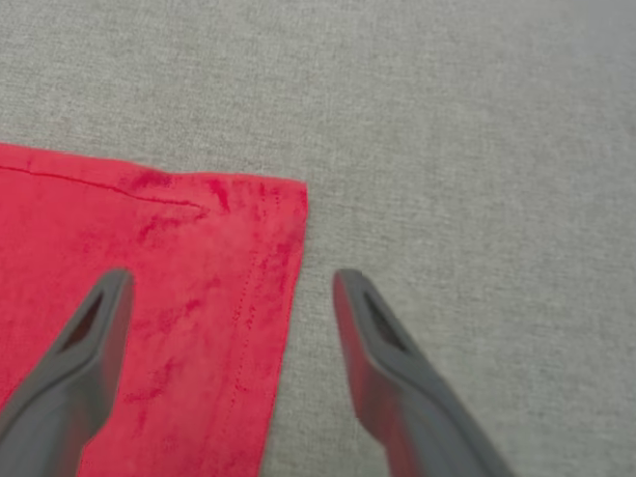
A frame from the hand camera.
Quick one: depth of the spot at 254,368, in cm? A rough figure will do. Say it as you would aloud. Seventeen centimetres
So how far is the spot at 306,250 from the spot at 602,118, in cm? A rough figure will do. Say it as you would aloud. Sixteen centimetres
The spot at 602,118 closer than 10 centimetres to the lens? No
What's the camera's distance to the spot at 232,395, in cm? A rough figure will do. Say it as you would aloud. Sixteen centimetres
